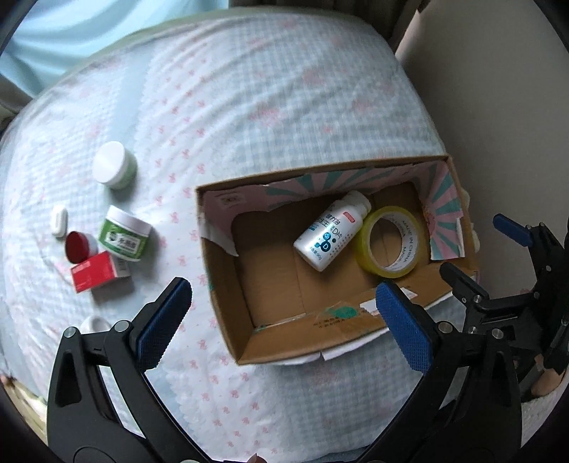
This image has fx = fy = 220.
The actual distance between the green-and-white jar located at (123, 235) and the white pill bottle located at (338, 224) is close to 262 mm.
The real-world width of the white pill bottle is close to 47 mm.
